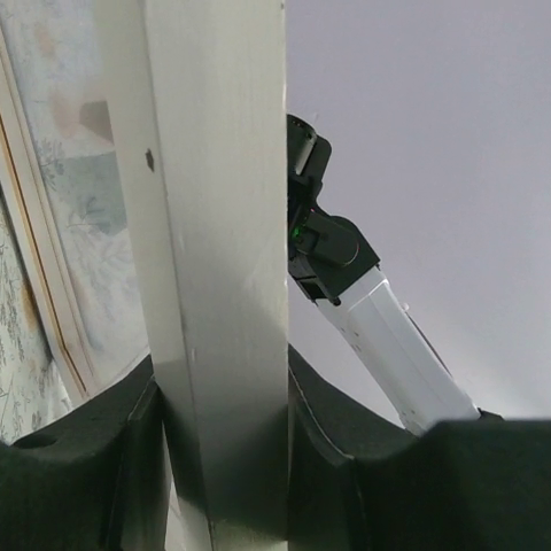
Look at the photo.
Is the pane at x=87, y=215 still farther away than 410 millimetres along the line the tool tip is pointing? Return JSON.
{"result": false}
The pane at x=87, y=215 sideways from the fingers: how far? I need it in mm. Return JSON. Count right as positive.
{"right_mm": -115}
